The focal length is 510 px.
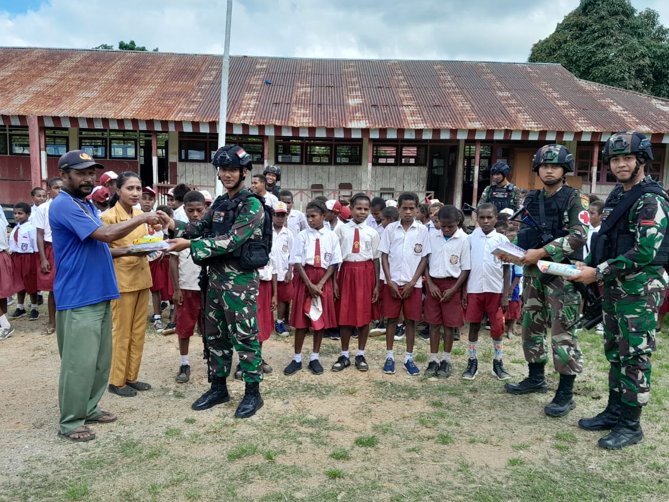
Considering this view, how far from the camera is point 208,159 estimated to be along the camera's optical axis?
58.4 ft

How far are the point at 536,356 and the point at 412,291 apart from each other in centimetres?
131

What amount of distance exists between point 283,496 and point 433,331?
8.52 ft

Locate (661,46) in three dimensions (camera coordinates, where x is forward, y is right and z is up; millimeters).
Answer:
(23832, 15373, 9608)

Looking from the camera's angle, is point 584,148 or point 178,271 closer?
point 178,271

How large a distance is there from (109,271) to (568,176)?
56.0 feet

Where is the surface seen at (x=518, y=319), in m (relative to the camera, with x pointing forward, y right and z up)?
(7.11, 2.59, -0.96)

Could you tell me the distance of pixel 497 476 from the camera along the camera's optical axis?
3.31 m

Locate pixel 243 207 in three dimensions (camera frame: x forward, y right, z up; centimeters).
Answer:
(407, -73, 35)

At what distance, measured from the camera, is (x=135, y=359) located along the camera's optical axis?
15.4 ft

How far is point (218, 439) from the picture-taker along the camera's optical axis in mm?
3783

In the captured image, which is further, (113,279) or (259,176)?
(259,176)

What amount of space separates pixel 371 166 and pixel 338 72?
15.9ft

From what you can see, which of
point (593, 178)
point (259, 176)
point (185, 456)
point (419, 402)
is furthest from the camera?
point (593, 178)

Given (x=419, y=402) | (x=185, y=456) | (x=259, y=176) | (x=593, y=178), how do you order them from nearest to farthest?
(x=185, y=456) → (x=419, y=402) → (x=259, y=176) → (x=593, y=178)

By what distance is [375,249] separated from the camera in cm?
538

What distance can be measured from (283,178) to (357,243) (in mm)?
12769

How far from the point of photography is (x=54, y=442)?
373cm

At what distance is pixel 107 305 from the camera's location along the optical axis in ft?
13.1

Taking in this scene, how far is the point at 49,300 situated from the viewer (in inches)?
254

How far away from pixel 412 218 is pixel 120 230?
285cm

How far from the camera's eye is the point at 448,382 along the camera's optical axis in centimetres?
503

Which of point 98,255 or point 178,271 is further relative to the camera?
point 178,271
